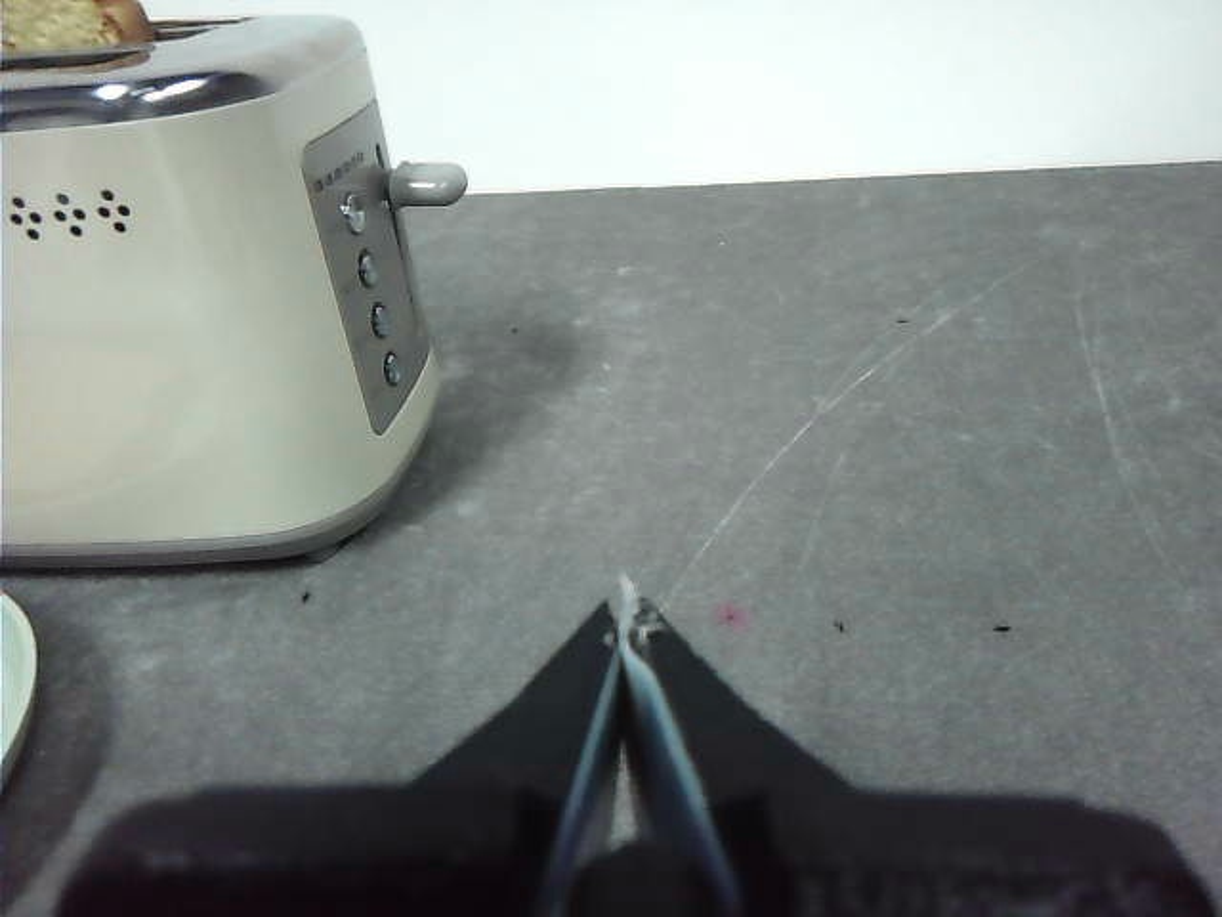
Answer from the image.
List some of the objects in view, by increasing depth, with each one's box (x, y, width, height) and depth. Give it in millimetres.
cream toaster: [0, 17, 466, 550], 283 mm
white plate: [0, 592, 36, 195], 285 mm

